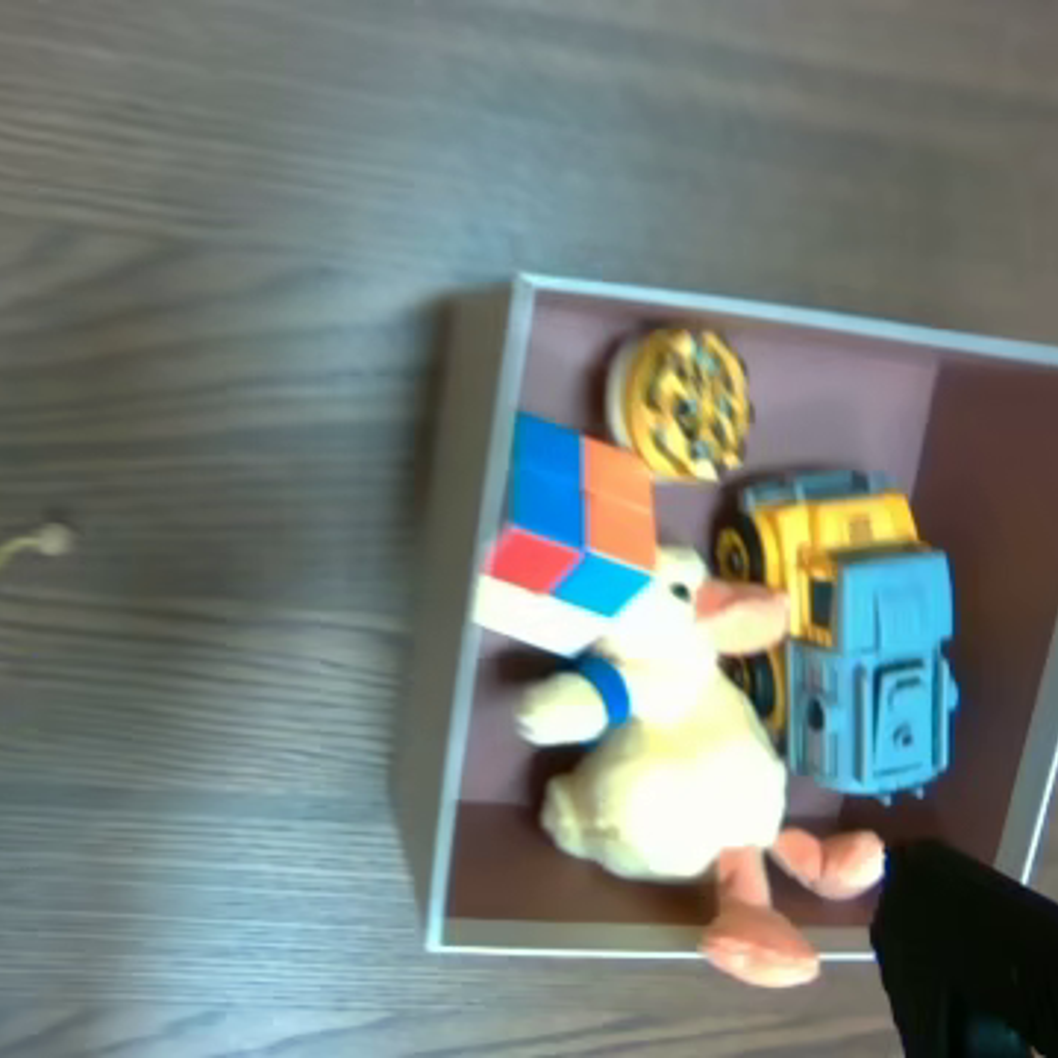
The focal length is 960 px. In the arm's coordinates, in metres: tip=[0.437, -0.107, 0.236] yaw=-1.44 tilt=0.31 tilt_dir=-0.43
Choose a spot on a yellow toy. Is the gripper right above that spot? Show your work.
Yellow toy: at (665, 809)
Where the gripper would land: (295, 495)
Offset right in the picture ≈ 0.112 m
Offset up in the picture ≈ -0.091 m
Picture right, in the arm's axes = (cos(yaw), sin(yaw)) = (cos(-1.44), sin(-1.44)) = (0.130, -0.991)
Picture up, in the arm's axes = (-sin(yaw), cos(yaw)) = (0.991, 0.130)
Move = offset right · picture right + offset up · picture up = 0.112 · (0.130, -0.991) + (-0.091) · (0.991, 0.130) = (-0.076, -0.123) m
New position = tip + move = (0.437, -0.107) + (-0.076, -0.123) = (0.361, -0.230) m
Distance to move = √((-0.076)² + (-0.123)²) = 0.145 m
Lined up (within 0.02 m)? 0.145 ≥ 0.02, so no
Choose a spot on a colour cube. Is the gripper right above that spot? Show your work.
Colour cube: at (574, 548)
Where the gripper would land: (295, 495)
Offset right in the picture ≈ 0.077 m
Offset up in the picture ≈ -0.006 m
Picture right, in the arm's axes = (cos(yaw), sin(yaw)) = (cos(-1.44), sin(-1.44)) = (0.130, -0.991)
Picture up, in the arm's axes = (-sin(yaw), cos(yaw)) = (0.991, 0.130)
Move = offset right · picture right + offset up · picture up = 0.077 · (0.130, -0.991) + (-0.006) · (0.991, 0.130) = (0.004, -0.077) m
New position = tip + move = (0.437, -0.107) + (0.004, -0.077) = (0.441, -0.184) m
Distance to move = √(0.004² + (-0.077)²) = 0.077 m
Lined up (within 0.02 m)? 0.077 ≥ 0.02, so no
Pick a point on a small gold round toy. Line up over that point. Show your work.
Small gold round toy: at (680, 409)
Where the gripper would land: (295, 495)
Offset right in the picture ≈ 0.120 m
Offset up in the picture ≈ 0.032 m
Picture right, in the arm's axes = (cos(yaw), sin(yaw)) = (cos(-1.44), sin(-1.44)) = (0.130, -0.991)
Picture up, in the arm's axes = (-sin(yaw), cos(yaw)) = (0.991, 0.130)
Move = offset right · picture right + offset up · picture up = 0.120 · (0.130, -0.991) + 0.032 · (0.991, 0.130) = (0.047, -0.115) m
New position = tip + move = (0.437, -0.107) + (0.047, -0.115) = (0.484, -0.222) m
Distance to move = √(0.047² + (-0.115)²) = 0.124 m
Already lined up (within 0.02 m)? 0.124 ≥ 0.02, so no
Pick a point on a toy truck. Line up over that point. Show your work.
Toy truck: at (847, 689)
Where the gripper would land: (295, 495)
Offset right in the picture ≈ 0.172 m
Offset up in the picture ≈ -0.056 m
Picture right, in the arm's axes = (cos(yaw), sin(yaw)) = (cos(-1.44), sin(-1.44)) = (0.130, -0.991)
Picture up, in the arm's axes = (-sin(yaw), cos(yaw)) = (0.991, 0.130)
Move = offset right · picture right + offset up · picture up = 0.172 · (0.130, -0.991) + (-0.056) · (0.991, 0.130) = (-0.033, -0.178) m
New position = tip + move = (0.437, -0.107) + (-0.033, -0.178) = (0.404, -0.285) m
Distance to move = √((-0.033)² + (-0.178)²) = 0.181 m
Already lined up (within 0.02 m)? 0.181 ≥ 0.02, so no
